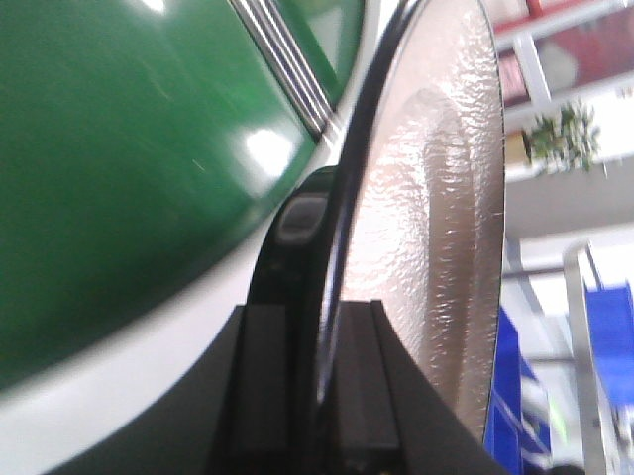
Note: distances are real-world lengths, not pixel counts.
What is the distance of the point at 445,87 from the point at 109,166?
291mm

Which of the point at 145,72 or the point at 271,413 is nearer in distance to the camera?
the point at 271,413

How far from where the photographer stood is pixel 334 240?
9.2 cm

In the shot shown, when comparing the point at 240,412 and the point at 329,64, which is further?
the point at 329,64

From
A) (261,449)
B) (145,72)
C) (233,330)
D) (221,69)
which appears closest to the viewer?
(261,449)

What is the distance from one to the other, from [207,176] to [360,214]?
30.9 cm

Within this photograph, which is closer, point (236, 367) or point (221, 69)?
point (236, 367)

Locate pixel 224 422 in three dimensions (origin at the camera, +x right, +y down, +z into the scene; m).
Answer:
(-0.012, 0.030, 0.072)

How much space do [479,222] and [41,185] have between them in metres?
0.29

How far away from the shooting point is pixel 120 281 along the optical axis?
37.8 centimetres

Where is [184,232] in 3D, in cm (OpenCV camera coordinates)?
(-10.7, 1.4, 43.5)

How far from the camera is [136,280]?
0.39m

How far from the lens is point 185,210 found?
0.44 metres

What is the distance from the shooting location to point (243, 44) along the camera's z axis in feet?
1.80

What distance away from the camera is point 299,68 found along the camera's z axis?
608mm

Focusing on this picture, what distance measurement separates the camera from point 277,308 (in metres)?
0.10

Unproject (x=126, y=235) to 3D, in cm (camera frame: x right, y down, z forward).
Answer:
(-14.1, 1.5, 38.7)

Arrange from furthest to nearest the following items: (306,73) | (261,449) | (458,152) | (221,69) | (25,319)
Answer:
1. (306,73)
2. (221,69)
3. (25,319)
4. (458,152)
5. (261,449)

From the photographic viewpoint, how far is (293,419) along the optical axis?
77mm

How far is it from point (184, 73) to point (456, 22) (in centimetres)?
35.0

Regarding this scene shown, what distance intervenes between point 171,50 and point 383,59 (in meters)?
0.40

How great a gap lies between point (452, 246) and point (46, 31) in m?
0.34

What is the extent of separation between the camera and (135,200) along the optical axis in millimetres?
401
